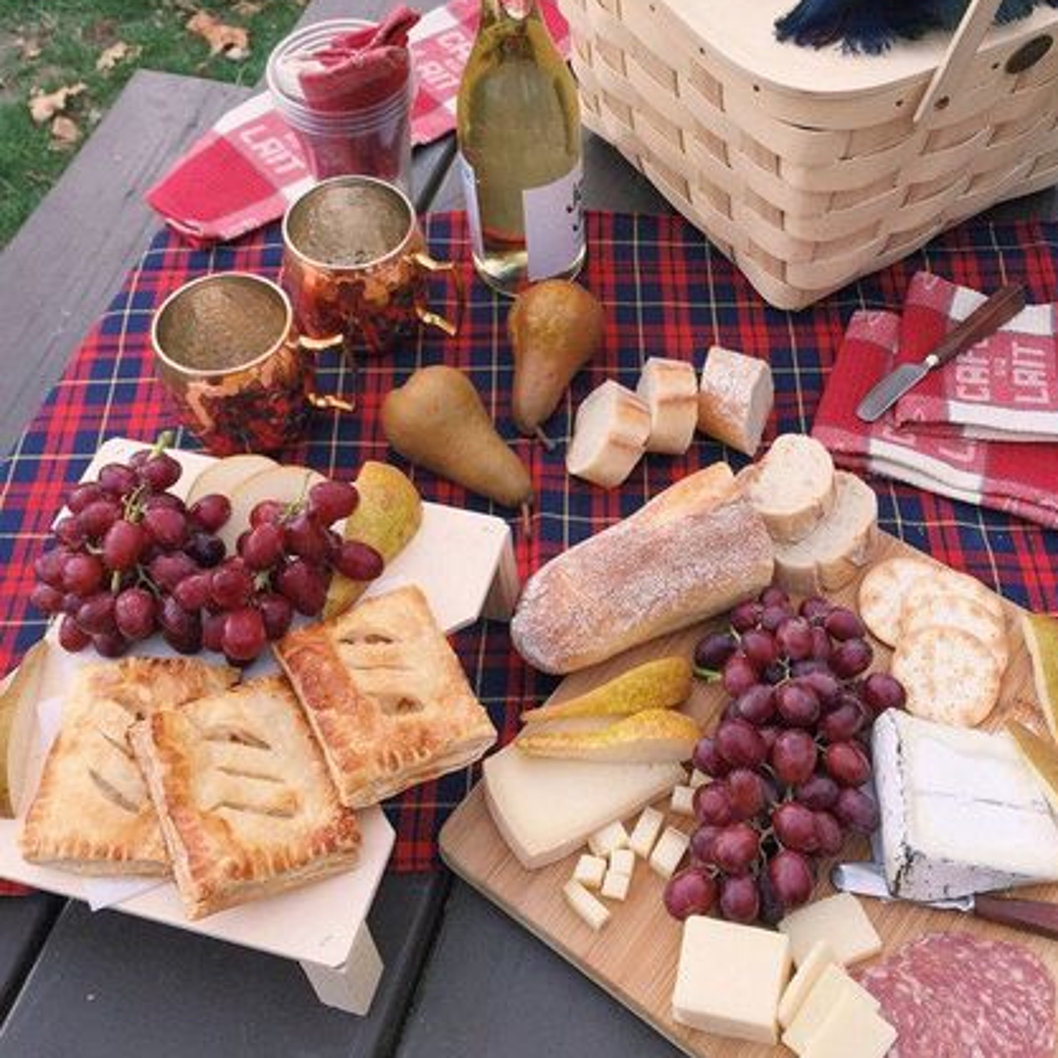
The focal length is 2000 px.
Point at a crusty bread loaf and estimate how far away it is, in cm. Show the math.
Position in the image: (643, 579)
Edge pixels: (513, 643), (759, 521)
Apparent size = √((759 − 513)² + (643 − 521)²) = 275 px
True size ≈ 15.1 cm
Distance = focal length × true size ÷ apparent size = 2000 × 15.1 ÷ 275 = 109.8 cm
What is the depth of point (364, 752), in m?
0.973
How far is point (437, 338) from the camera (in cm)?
130.0
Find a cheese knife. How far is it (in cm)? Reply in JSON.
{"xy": [1023, 914], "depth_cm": 100.3}
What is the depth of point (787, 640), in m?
1.063
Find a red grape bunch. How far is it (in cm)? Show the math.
Position in the image: (189, 564)
Edge pixels: (34, 567), (381, 559)
Apparent size = √((381 − 34)² + (567 − 559)²) = 347 px
True size ≈ 17.7 cm
Distance = focal length × true size ÷ apparent size = 2000 × 17.7 ÷ 347 = 102.0 cm
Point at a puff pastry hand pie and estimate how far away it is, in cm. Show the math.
Position in the image: (242, 797)
Edge pixels: (196, 701), (287, 886)
Apparent size = √((287 − 196)² + (886 − 701)²) = 206 px
True size ≈ 9.9 cm
Distance = focal length × true size ÷ apparent size = 2000 × 9.9 ÷ 206 = 96.1 cm
